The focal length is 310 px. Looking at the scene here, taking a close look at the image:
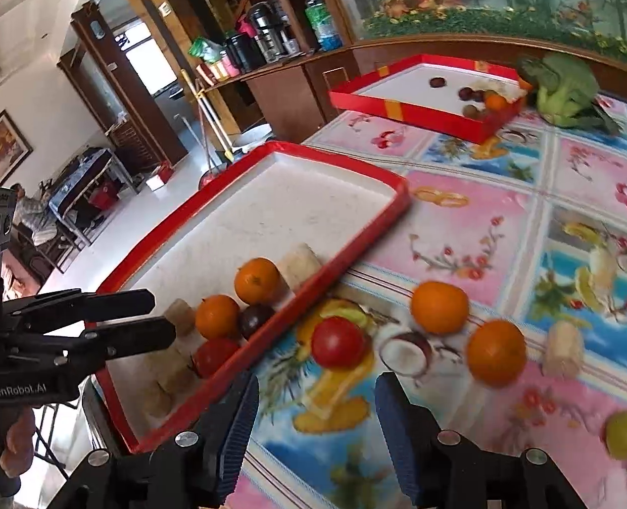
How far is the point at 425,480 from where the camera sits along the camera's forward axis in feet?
0.190

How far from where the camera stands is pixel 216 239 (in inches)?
12.20

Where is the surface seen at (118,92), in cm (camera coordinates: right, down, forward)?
(-214.9, -192.1, 264.5)

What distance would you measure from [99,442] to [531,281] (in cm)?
36.9

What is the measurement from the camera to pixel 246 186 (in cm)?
36.1

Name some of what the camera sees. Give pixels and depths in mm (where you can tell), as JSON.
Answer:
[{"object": "tablecloth", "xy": [584, 194]}, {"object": "green fruit", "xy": [626, 435]}, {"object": "pale chunk", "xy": [562, 348], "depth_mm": 118}]

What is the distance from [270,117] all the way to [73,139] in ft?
12.427

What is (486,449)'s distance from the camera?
0.118m

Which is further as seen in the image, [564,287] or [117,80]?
[117,80]

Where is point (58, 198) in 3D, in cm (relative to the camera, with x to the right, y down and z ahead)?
(-274.0, -73.7, 250.5)

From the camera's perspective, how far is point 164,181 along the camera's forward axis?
3.048 m

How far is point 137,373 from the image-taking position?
22.4cm

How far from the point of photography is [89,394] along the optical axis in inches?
9.07

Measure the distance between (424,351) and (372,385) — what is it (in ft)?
0.124

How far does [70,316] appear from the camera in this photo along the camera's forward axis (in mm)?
159

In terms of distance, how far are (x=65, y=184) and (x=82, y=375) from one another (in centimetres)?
374.2

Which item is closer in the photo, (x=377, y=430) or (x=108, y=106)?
(x=377, y=430)

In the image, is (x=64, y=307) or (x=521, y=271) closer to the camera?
(x=64, y=307)
